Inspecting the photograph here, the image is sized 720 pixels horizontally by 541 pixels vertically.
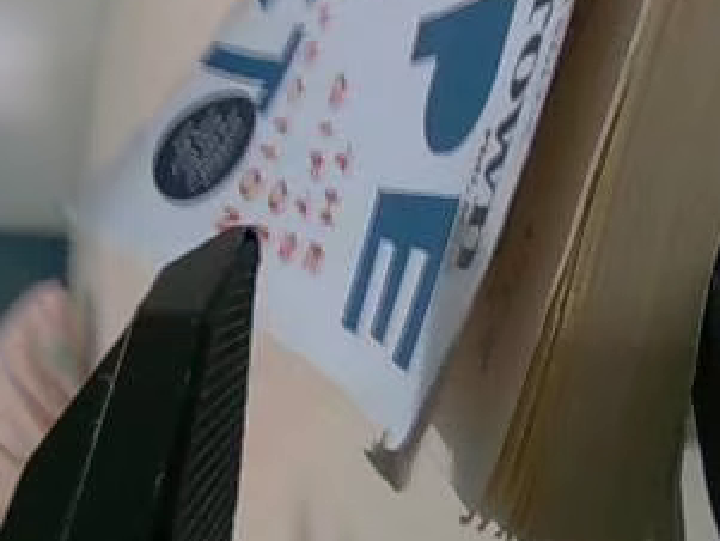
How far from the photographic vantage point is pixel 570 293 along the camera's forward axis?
88 mm

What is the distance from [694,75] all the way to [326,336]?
6.7cm

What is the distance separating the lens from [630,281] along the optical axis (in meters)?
0.089

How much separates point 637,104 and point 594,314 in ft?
0.064

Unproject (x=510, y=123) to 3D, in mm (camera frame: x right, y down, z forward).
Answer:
(16, -15, 99)

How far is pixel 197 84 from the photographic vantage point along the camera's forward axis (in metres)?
0.256

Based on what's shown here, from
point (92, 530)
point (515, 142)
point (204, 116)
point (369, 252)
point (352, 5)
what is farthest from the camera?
point (204, 116)

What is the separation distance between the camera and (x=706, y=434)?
91 millimetres

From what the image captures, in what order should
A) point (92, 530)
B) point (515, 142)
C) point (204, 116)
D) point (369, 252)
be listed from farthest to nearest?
point (204, 116), point (369, 252), point (515, 142), point (92, 530)

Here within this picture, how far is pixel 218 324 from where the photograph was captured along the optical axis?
0.089 metres

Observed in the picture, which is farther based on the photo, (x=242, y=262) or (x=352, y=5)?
(x=352, y=5)

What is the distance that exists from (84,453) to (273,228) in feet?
0.327

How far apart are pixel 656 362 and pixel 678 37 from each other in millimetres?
30

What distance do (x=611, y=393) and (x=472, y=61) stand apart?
46mm

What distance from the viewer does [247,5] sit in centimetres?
26.4

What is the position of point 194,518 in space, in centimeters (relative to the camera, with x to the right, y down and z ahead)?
(-1.3, 1.9, 8.0)

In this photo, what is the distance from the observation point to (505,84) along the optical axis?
0.103m

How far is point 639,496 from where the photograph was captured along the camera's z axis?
9.2 cm

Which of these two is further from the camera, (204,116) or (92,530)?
(204,116)

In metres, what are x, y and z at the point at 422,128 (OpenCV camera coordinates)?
(0.008, -0.019, 0.128)

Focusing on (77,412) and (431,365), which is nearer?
(77,412)

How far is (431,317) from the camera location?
0.106 m

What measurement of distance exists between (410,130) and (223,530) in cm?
6.2
